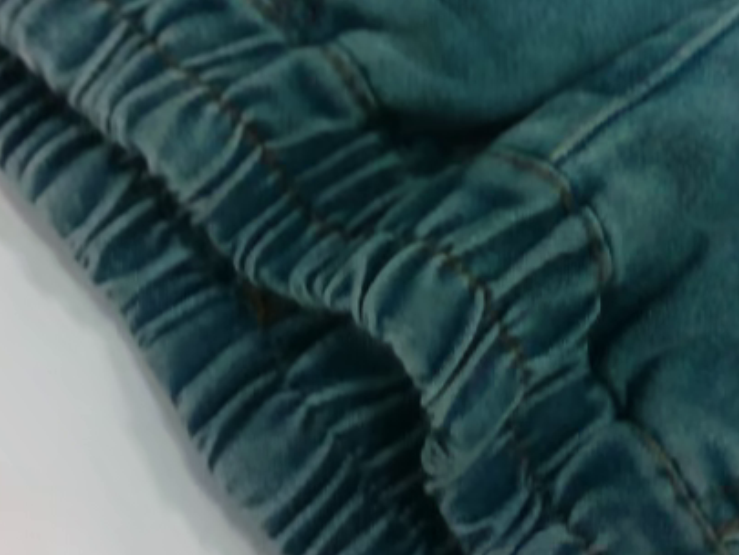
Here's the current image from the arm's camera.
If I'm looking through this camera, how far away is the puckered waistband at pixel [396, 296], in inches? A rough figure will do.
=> Somewhere near 8 in.
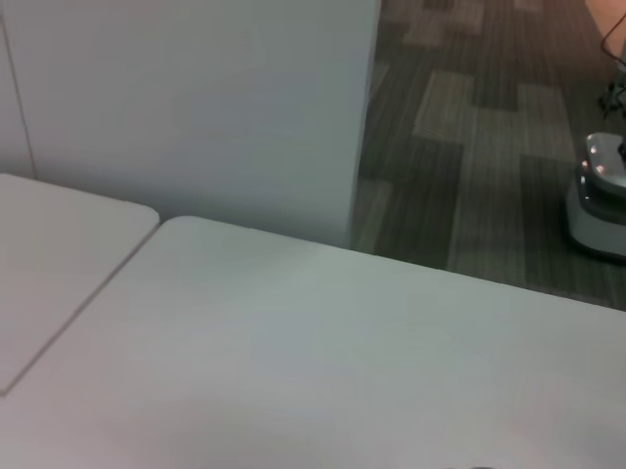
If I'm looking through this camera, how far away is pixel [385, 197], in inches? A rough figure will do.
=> Somewhere near 85 in.
